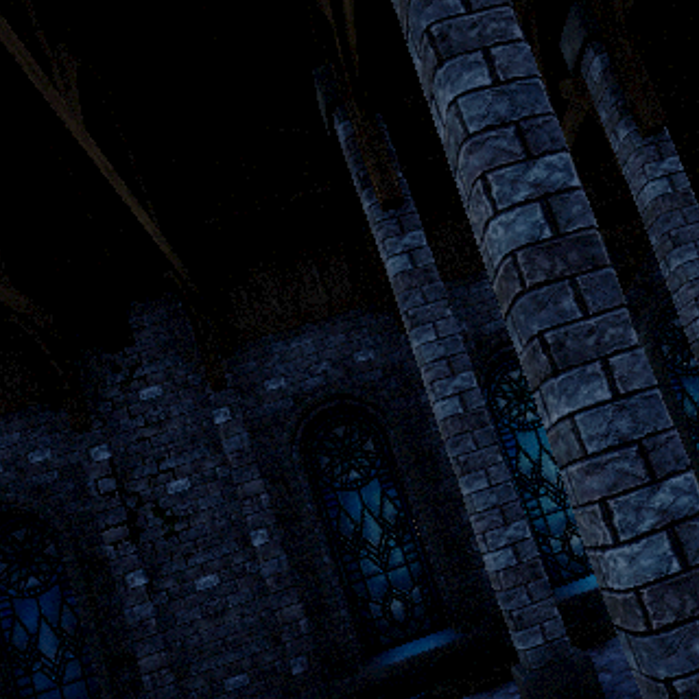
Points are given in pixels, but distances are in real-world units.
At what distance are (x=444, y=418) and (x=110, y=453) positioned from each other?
5.99m

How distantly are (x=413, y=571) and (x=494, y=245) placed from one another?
818 centimetres

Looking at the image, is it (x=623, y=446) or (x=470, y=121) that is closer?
(x=623, y=446)

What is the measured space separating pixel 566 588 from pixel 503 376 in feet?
11.7

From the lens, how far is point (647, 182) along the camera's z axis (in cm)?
774

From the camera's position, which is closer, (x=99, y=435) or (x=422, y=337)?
(x=422, y=337)

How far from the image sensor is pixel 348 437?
443 inches

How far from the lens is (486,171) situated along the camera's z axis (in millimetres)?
3399

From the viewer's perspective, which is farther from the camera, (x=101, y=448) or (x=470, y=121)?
(x=101, y=448)

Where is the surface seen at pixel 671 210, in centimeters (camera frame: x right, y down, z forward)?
(358, -153, 757)

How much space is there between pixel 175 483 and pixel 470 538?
4.50 metres

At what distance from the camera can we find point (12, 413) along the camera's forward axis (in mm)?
11296

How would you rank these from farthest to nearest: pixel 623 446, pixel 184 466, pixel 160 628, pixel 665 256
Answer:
pixel 184 466
pixel 160 628
pixel 665 256
pixel 623 446

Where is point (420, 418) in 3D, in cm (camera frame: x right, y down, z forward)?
(114, 110, 1085)

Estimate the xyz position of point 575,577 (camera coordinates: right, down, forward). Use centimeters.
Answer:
(358, 361, 1032)

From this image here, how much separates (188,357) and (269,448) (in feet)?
6.26

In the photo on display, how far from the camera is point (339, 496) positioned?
1097 centimetres

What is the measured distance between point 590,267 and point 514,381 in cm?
832

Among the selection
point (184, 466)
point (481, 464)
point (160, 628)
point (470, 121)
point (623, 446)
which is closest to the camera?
point (623, 446)

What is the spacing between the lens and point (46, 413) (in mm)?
11256

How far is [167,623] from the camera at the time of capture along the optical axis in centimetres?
1022

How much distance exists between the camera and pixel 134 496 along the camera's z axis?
10797mm

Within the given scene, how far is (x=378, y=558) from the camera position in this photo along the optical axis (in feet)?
34.9
